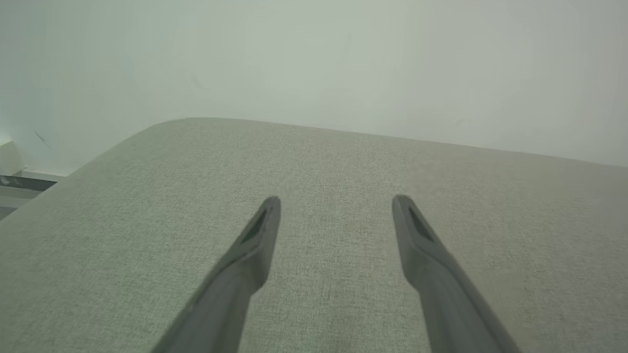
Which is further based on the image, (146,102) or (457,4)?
(146,102)

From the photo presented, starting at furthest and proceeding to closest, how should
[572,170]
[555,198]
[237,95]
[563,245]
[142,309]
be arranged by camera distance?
[237,95]
[572,170]
[555,198]
[563,245]
[142,309]

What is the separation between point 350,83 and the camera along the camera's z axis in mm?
615

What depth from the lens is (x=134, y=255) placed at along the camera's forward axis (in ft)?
0.751

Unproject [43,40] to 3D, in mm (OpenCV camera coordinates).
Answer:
(-599, -304, 647)

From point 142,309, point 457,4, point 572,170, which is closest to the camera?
point 142,309

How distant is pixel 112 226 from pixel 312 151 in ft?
0.770

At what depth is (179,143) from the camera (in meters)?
0.409

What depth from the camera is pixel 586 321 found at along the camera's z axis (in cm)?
18.5

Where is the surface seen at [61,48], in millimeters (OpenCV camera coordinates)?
(-560, -285, 651)

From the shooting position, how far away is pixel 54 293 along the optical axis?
200mm

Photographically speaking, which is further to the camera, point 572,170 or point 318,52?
point 318,52

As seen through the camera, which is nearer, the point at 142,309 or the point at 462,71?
the point at 142,309

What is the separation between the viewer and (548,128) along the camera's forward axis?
1.977 feet

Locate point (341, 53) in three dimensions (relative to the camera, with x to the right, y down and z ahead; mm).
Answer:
(59, -254, 590)

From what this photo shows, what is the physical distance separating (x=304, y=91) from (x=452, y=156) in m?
0.359

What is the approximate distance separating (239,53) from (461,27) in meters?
0.451

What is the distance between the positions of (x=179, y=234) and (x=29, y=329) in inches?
4.38

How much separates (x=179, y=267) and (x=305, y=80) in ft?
1.635

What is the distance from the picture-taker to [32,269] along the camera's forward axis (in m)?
0.218

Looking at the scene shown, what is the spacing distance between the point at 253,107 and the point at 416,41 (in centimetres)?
37.4

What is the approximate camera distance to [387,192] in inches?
11.95

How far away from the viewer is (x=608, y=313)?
0.619 feet
